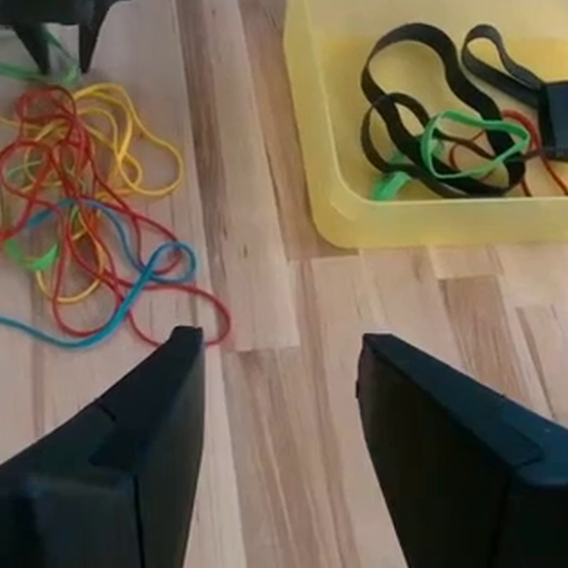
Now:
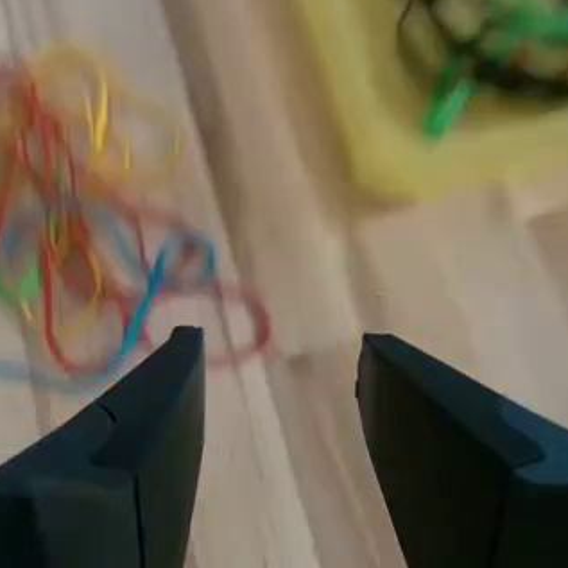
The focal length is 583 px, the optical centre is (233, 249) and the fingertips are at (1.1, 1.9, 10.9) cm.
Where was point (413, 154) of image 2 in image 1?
[361, 210]
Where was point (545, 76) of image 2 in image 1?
[465, 175]
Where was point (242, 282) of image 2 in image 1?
[214, 287]
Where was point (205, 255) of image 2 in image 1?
[188, 261]
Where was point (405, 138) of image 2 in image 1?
[356, 203]
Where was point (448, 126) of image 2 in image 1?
[390, 198]
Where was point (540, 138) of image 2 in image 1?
[459, 217]
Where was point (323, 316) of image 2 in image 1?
[274, 323]
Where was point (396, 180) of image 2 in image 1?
[346, 228]
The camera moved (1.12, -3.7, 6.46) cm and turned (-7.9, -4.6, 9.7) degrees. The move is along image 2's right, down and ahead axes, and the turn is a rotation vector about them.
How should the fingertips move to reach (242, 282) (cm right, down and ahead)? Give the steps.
Match in image 1: (214, 287)
Lens distortion: small
Corrected for the turn = (214, 287) rotated by (7.9, 4.6, -9.7) degrees = (261, 206)
Disparity in y = 206 - 282 = -76 px
Pixels from centre = 206 - 249 = -43 px
Depth = (focal length * move down - pixels from centre * move ahead) / disparity = (583 * (-3.7) - (-43) * 6.46) / (-76) = (-2157.1 - (-277.78)) / (-76) = -1879.32 / (-76) = 24.7 cm
Right of the camera = (x - centre x) * depth / focal length = (242 - 233) * 24.7 / 583 = 0.4 cm
Down from the camera = (y - centre y) * depth / focal length = (282 - 249) * 24.7 / 583 = 1.4 cm
From the fingertips = (right, down, depth) - fingertips = (0.4, 1.4, 24.7) - (1.1, 1.9, 10.9) = (-0.7, -0.5, 13.8) cm
Between the fingers? no
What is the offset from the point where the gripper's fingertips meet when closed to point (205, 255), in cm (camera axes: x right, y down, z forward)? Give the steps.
Match in image 1: (188, 261)
Lens distortion: small
Corrected for the turn = (188, 261) rotated by (7.9, 4.6, -9.7) degrees = (230, 184)
Disparity in y = 184 - 255 = -71 px
Pixels from centre = 184 - 249 = -65 px
Depth = (focal length * move down - pixels from centre * move ahead) / disparity = (583 * (-3.7) - (-65) * 6.46) / (-71) = (-2157.1 - (-419.9)) / (-71) = -1737.2 / (-71) = 24.5 cm
Right of the camera = (x - centre x) * depth / focal length = (205 - 233) * 24.5 / 583 = -1.2 cm
Down from the camera = (y - centre y) * depth / focal length = (255 - 249) * 24.5 / 583 = 0.3 cm
From the fingertips = (right, down, depth) - fingertips = (-1.2, 0.3, 24.5) - (1.1, 1.9, 10.9) = (-2.3, -1.6, 13.6) cm
Between the fingers? no
